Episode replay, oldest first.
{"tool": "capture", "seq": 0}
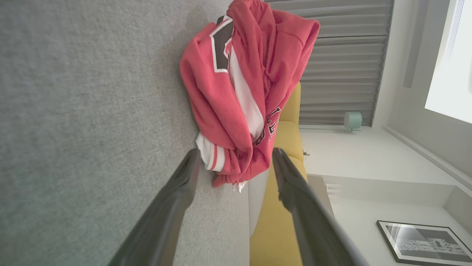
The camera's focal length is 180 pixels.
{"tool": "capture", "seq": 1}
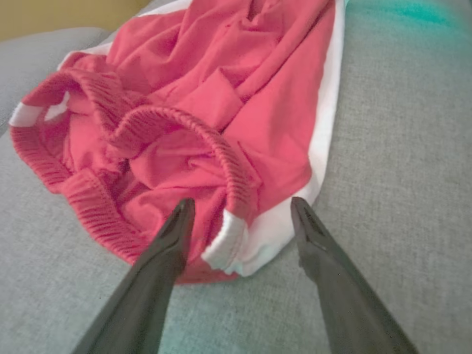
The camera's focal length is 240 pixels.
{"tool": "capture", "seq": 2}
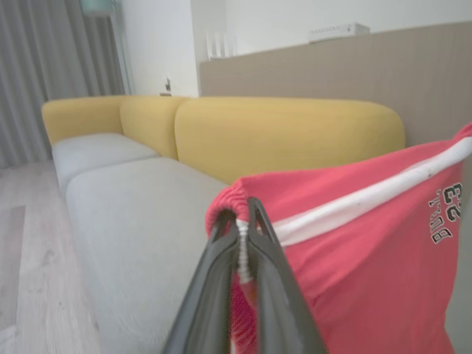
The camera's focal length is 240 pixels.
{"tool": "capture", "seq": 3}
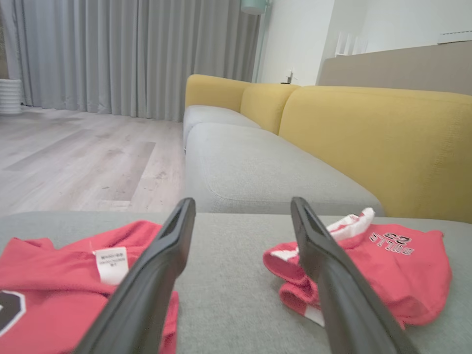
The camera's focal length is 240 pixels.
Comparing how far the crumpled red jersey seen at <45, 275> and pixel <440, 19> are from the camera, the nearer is the crumpled red jersey seen at <45, 275>.
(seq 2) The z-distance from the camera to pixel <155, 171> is 1.152m.
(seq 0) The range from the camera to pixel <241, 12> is 0.148m.
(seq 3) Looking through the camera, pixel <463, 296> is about 0.282m away.
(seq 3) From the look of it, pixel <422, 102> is 0.701m from the camera.
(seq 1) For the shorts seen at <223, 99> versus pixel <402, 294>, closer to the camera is pixel <402, 294>.
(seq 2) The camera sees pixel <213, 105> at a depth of 1.157m.
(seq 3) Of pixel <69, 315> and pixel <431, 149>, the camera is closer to pixel <69, 315>.
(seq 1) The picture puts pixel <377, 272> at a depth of 0.100m.
